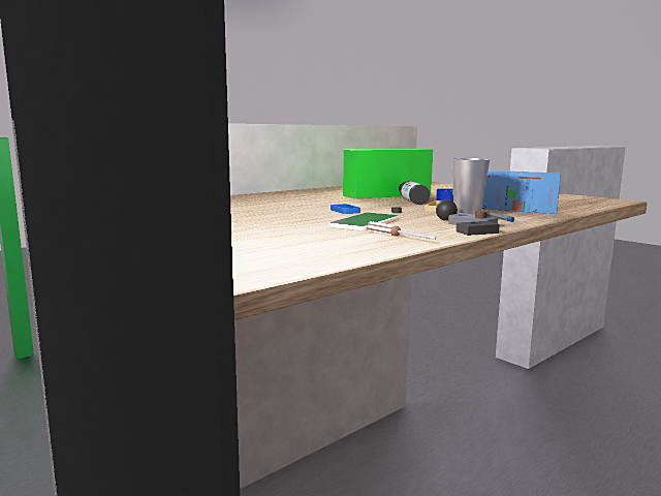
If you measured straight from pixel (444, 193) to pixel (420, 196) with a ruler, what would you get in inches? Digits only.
3.4
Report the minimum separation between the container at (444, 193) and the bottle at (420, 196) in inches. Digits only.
1.5
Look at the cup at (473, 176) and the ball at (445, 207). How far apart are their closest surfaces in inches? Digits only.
0.8
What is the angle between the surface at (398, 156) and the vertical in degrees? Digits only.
0
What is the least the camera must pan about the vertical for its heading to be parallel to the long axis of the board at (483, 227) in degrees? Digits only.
70
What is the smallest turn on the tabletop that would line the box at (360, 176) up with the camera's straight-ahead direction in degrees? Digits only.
64
